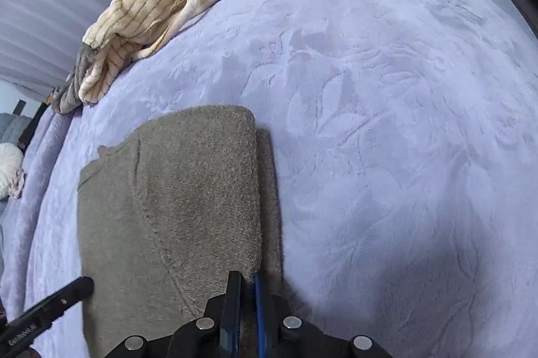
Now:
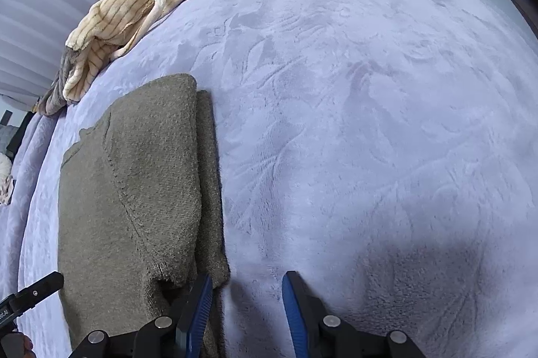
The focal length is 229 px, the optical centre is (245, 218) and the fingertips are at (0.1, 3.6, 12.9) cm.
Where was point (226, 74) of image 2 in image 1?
[293, 113]
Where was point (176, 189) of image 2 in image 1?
[233, 264]
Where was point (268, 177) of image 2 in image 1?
[345, 266]
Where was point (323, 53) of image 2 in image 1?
[416, 115]
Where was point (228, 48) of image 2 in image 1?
[293, 75]
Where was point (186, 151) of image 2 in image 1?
[249, 221]
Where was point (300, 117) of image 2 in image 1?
[387, 195]
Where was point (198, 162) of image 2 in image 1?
[262, 235]
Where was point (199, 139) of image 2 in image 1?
[262, 202]
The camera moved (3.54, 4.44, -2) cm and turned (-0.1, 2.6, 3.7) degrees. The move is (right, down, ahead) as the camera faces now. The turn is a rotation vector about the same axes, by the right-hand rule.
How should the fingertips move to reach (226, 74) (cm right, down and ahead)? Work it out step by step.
Same point in image 1: (293, 113)
Lens distortion: too large to triangulate
Depth by eye ≈ 15.5 cm
Right of the camera ≈ -1.5 cm
Down from the camera ≈ -11.4 cm
Offset = (right, down, depth) - fingertips = (-1.5, -11.4, 15.5) - (0.1, 3.6, 12.9) = (-1.6, -15.0, 2.6) cm
Between the fingers? no
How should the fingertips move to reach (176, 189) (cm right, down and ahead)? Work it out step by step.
Same point in image 1: (233, 264)
Lens distortion: small
Without the rotation = (233, 264) rotated by (0.1, -2.6, -3.7) degrees = (226, 265)
Shift in y = 265 - 189 = 76 px
Pixels from centre = 265 - 218 = 47 px
Depth = (focal length · move down - pixels from centre · move ahead) / shift = (229 · 4.44 - 47 · (-2)) / 76 = (1016.76 - (-94)) / 76 = 1110.76 / 76 = 14.6 cm
Right of the camera ≈ -4.6 cm
Down from the camera ≈ -2.0 cm
Offset = (right, down, depth) - fingertips = (-4.6, -2.0, 14.6) - (0.1, 3.6, 12.9) = (-4.7, -5.6, 1.7) cm
Between the fingers? no
